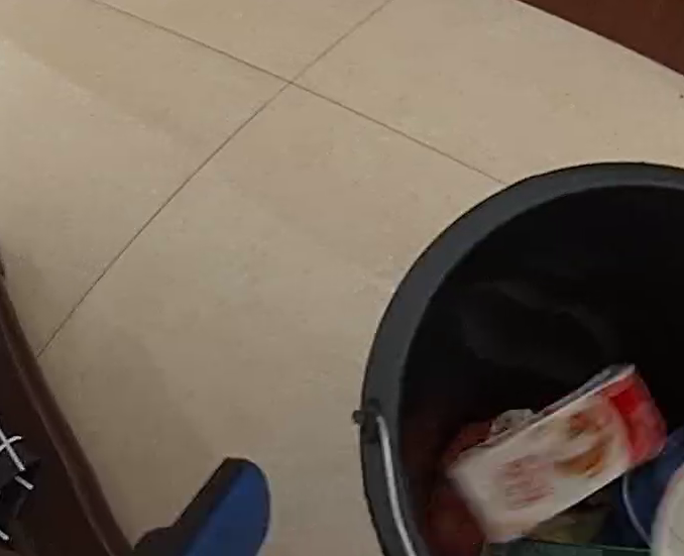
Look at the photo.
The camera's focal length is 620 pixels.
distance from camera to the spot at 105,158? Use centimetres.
approx. 61.8 centimetres

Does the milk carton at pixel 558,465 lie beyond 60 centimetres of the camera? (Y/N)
N

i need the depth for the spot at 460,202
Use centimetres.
approx. 54.6 centimetres

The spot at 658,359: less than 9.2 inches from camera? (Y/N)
N

